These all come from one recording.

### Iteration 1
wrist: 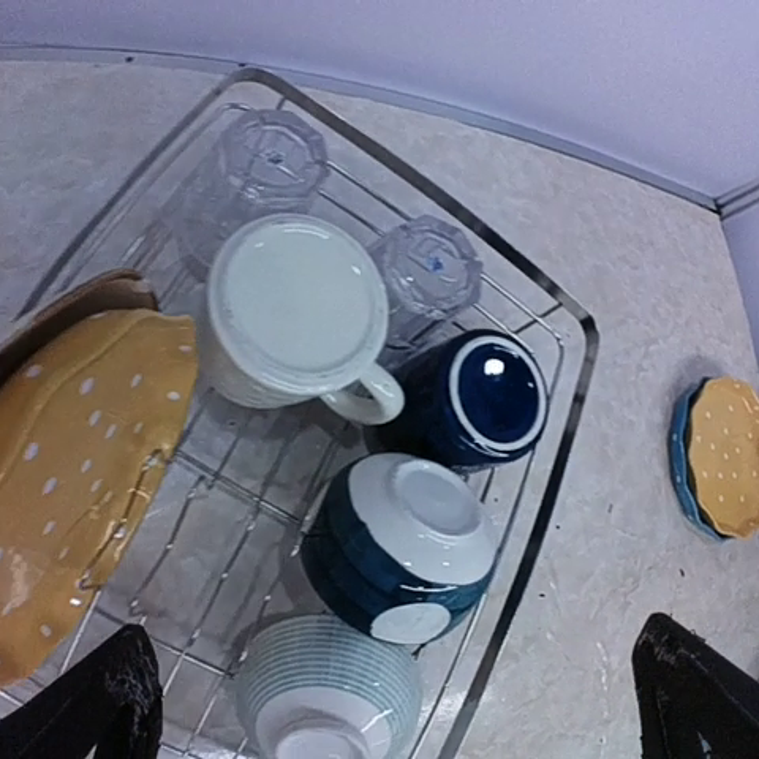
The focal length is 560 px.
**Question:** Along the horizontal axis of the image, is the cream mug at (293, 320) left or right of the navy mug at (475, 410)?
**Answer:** left

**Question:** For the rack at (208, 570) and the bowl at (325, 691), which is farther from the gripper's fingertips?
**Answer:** the rack

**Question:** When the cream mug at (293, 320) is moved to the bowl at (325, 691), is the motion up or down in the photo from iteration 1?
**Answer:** down

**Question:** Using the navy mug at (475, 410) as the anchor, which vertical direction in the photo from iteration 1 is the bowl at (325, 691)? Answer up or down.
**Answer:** down


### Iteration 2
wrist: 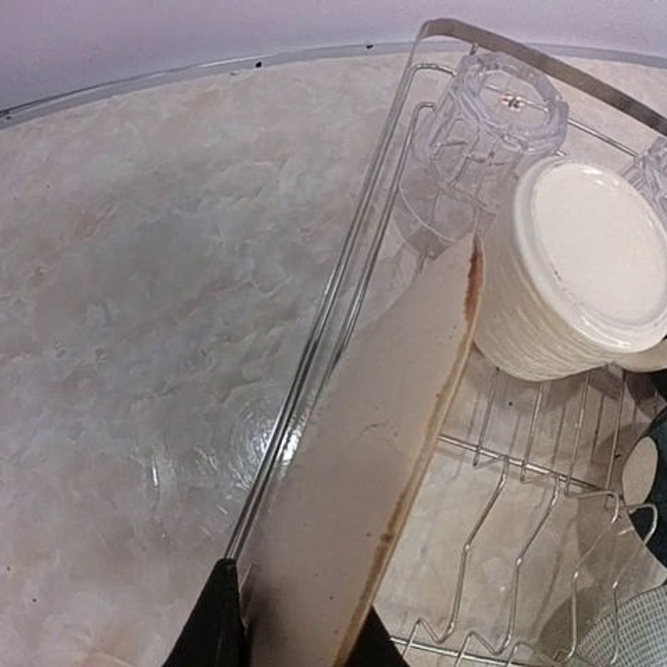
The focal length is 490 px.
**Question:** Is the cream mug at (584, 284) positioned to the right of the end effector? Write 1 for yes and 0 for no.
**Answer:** 1

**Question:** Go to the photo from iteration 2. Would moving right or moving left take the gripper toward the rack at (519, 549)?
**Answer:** right

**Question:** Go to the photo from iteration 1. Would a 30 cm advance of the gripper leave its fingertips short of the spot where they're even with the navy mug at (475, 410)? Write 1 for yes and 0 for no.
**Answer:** 0

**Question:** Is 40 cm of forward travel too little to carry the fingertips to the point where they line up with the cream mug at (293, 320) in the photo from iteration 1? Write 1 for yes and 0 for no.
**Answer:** 0

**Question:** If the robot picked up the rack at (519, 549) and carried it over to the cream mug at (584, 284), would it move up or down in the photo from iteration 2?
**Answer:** up

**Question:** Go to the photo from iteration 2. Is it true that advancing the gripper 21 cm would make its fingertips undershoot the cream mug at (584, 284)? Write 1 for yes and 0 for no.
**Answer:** 0

